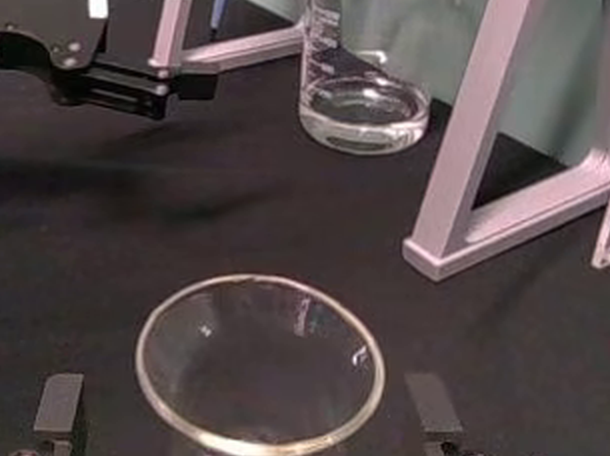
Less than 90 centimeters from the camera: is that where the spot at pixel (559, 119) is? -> Yes
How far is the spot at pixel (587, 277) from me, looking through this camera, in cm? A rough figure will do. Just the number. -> 42
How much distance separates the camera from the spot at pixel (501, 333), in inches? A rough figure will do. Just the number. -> 15
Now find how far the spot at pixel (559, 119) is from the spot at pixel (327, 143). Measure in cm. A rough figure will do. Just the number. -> 15
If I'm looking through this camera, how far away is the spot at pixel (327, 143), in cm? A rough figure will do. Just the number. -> 52
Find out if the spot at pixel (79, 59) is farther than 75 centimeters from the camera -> No
